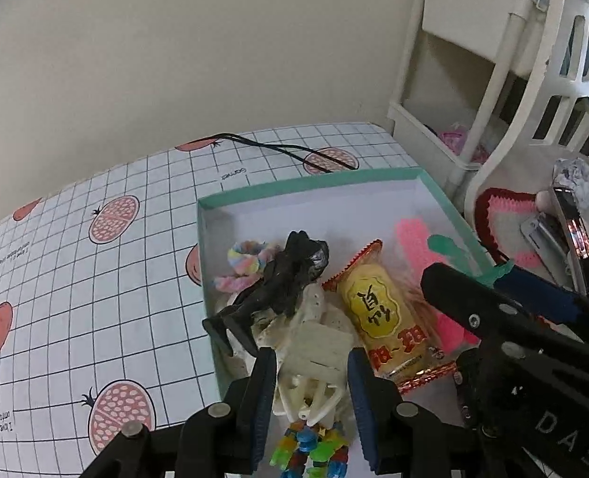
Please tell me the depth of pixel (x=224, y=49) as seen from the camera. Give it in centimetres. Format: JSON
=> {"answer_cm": 34.4}
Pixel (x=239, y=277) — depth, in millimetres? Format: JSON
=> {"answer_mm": 193}
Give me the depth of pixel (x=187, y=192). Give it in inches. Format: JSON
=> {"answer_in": 11.7}
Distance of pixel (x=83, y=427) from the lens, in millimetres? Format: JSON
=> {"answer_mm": 138}
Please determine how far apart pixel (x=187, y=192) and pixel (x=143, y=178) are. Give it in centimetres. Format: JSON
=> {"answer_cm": 7.8}
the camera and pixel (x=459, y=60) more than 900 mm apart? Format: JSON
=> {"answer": false}
